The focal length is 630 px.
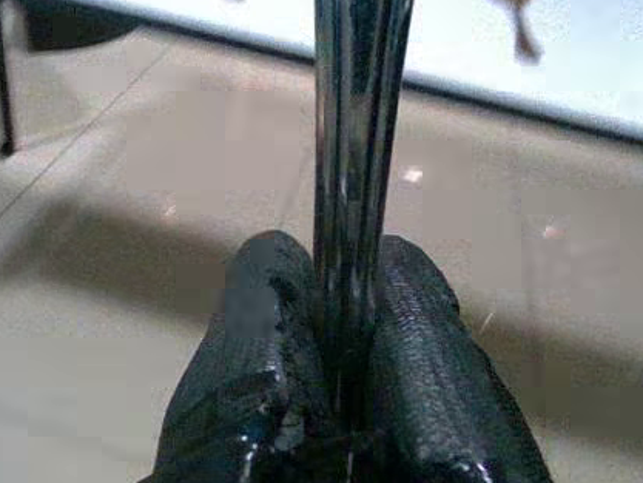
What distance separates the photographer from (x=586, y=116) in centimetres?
39.5

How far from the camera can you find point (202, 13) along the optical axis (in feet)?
1.340

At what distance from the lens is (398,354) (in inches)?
2.66

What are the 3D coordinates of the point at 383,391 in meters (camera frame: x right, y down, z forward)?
(0.006, 0.015, 0.066)

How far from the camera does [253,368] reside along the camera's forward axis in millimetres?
63

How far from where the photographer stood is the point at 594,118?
39.5 cm

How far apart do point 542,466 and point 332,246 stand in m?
0.031

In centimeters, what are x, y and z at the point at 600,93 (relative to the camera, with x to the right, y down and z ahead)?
(18.7, -10.0, 42.5)

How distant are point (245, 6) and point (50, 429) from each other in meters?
0.718

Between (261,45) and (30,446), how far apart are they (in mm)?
728

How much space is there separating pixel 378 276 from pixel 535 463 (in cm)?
2.6

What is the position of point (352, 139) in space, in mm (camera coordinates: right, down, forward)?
(3, -11, 68)

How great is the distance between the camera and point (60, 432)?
88.3 centimetres

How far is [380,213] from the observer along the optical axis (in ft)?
0.237

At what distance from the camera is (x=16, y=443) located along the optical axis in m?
0.861

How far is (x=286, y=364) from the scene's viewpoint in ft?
0.209
